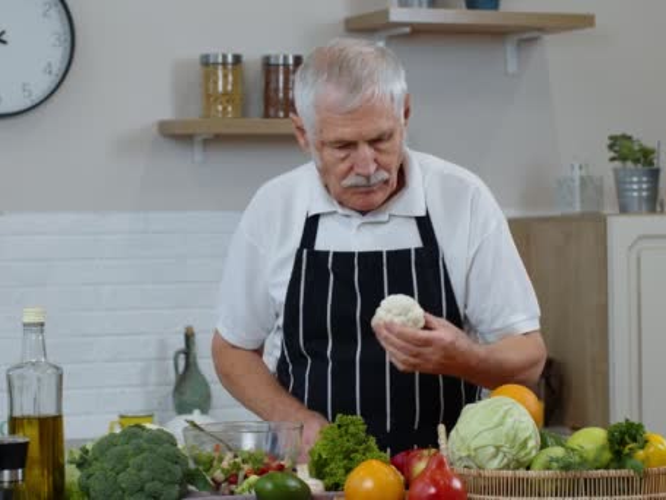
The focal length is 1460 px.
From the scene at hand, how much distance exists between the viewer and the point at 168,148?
15.7ft

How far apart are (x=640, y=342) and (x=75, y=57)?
205cm

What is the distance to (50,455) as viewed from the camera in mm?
2369

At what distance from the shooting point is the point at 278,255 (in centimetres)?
314

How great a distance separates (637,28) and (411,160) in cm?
256

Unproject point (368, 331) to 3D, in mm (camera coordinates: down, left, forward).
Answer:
(168, -74, 3029)

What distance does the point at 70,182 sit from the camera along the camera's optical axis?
4.70 m

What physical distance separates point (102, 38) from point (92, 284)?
0.80 metres

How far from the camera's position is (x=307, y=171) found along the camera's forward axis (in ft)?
10.4

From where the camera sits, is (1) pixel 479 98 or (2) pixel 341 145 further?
(1) pixel 479 98

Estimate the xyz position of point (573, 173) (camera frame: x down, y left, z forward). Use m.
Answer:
(-0.27, -0.84, 5.12)

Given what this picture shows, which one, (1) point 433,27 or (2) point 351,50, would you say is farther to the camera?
(1) point 433,27

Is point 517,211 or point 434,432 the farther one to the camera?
point 517,211

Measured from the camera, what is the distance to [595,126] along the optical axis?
5.34m

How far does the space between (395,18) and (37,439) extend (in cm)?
266

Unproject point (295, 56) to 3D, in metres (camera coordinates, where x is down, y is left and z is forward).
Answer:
(-0.63, 0.12, 4.77)

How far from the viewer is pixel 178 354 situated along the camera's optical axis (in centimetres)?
475

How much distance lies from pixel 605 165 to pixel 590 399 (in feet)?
3.22

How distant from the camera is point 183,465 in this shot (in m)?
2.34

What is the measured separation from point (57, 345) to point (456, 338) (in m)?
2.34

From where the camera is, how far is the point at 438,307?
119 inches
